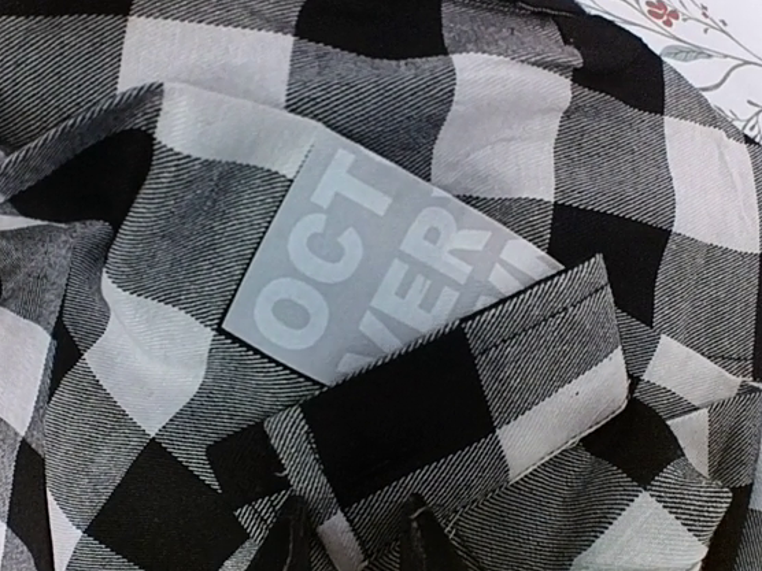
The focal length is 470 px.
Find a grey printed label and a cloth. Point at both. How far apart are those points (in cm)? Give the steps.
Grey printed label: pixel (370, 259), depth ≈ 10.0 cm
Cloth: pixel (584, 430), depth ≈ 10.1 cm
Gap across the image ≈ 6.8 cm
Depth gap = 10.1 − 10.0 = 0.1 cm
Distance = √(gap across the image² + depth gap²) = √(6.8² + 0.1²) = 6.8 cm
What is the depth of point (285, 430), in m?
0.094
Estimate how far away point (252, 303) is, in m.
0.099
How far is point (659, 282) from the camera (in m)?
0.113
